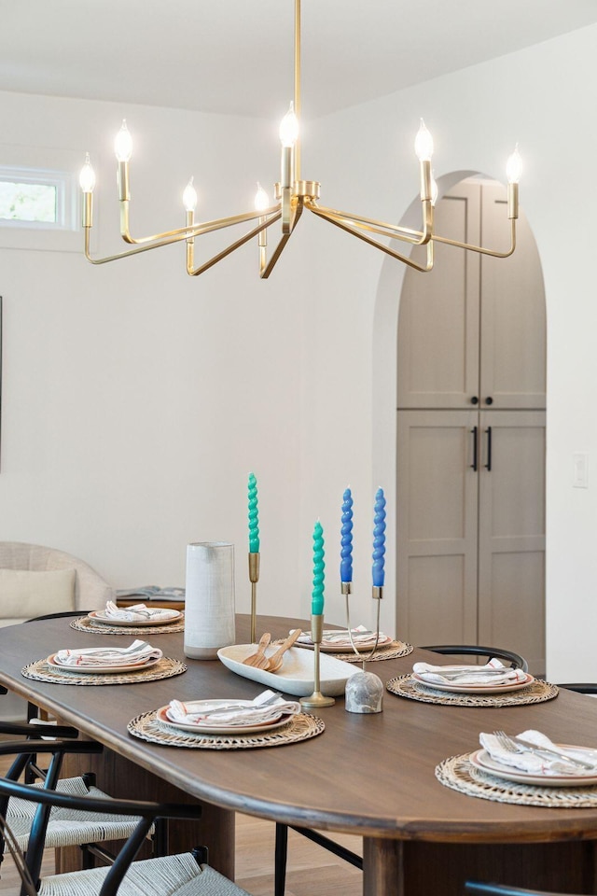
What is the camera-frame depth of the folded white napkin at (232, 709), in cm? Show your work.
Opposite edges: (167, 718), (299, 705)
Real span parallel to the image plane: about 25.9 cm
Span in pixels = sqrt((299 - 167)^2 + (718 - 705)^2) = 133 px
Focal length: about 1140 px
Distance from the camera = focal length * real span / span in pixels = 1140 * 25.9 / 133 = 222.0 cm
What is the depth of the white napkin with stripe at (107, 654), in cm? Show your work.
Opposite edges: (53, 662), (160, 649)
Real span parallel to the image plane: about 26.0 cm
Span in pixels = sqrt((160 - 53)^2 + (662 - 649)^2) = 108 px
Distance from the camera = focal length * real span / span in pixels = 1140 * 26.0 / 108 = 274.4 cm
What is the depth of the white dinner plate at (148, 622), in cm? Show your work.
Opposite edges: (88, 620), (183, 616)
Real span parallel to the image plane: about 27.5 cm
Span in pixels = sqrt((183 - 88)^2 + (620 - 616)^2) = 95 px
Distance from the camera = focal length * real span / span in pixels = 1140 * 27.5 / 95 = 330.0 cm
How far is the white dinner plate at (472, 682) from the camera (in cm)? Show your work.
Opposite edges: (415, 682), (533, 682)
Real span parallel to the image plane: about 25.9 cm
Span in pixels = 533 - 415 = 118 px
Distance from the camera = focal length * real span / span in pixels = 1140 * 25.9 / 118 = 250.2 cm
